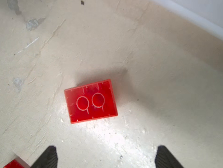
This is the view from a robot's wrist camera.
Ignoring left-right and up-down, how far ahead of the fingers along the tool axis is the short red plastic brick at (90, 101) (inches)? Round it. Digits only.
2
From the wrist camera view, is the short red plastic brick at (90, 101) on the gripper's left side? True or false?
true
